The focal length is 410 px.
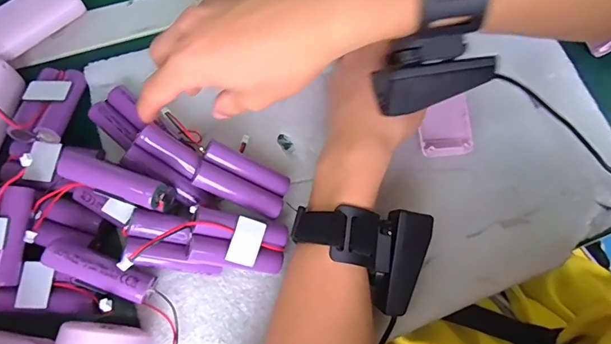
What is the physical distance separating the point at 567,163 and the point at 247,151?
0.871ft

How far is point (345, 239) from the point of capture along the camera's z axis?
0.795ft

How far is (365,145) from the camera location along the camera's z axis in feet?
0.85

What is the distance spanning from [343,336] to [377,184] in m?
0.10

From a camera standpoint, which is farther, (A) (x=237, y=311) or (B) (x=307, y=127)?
(B) (x=307, y=127)

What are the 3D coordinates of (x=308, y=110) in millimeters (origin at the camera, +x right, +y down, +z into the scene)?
(3, -51, 341)

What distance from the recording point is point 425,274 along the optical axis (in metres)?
0.30

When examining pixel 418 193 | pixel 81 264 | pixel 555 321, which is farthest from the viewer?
pixel 555 321

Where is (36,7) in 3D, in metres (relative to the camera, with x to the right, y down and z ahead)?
(-0.224, -0.137, 0.338)

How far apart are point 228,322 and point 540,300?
333 millimetres

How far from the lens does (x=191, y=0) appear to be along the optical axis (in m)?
0.37

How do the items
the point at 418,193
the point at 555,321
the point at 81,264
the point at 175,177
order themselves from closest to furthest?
1. the point at 81,264
2. the point at 175,177
3. the point at 418,193
4. the point at 555,321

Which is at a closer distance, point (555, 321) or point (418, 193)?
point (418, 193)

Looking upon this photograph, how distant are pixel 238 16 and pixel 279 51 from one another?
2.7cm

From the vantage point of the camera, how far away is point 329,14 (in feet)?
0.65

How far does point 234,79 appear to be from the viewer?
0.731 ft

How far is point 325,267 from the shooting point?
24.4cm

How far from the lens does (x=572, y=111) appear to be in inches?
13.95

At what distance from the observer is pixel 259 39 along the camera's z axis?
208mm

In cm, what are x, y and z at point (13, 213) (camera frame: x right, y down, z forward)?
(-19.5, 2.8, 27.1)

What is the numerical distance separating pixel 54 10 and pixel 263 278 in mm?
282

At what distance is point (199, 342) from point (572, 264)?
391 mm

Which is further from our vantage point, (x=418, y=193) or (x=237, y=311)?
(x=418, y=193)
